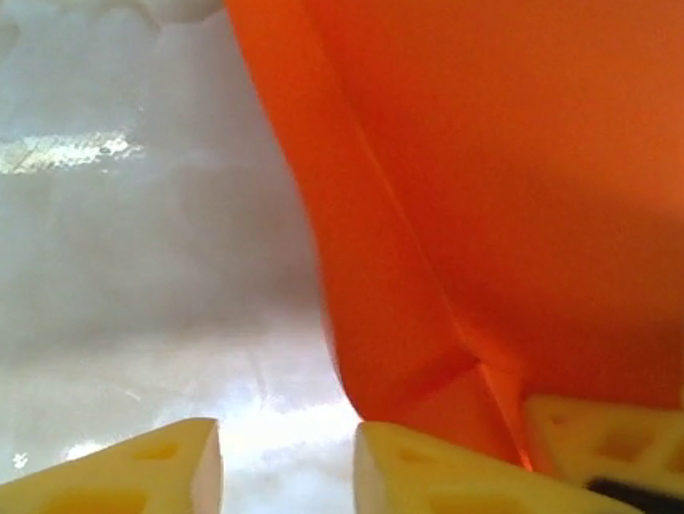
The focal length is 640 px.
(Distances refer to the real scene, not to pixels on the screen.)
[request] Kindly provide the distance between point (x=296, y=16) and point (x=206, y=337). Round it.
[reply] 7 centimetres
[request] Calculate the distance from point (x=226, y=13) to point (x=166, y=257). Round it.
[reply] 5 centimetres
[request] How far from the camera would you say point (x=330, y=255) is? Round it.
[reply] 13 centimetres
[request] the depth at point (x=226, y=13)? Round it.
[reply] 12 centimetres
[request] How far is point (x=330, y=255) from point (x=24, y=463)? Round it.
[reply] 8 centimetres
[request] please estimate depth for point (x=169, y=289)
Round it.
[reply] 13 centimetres
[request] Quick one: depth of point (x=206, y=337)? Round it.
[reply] 13 centimetres
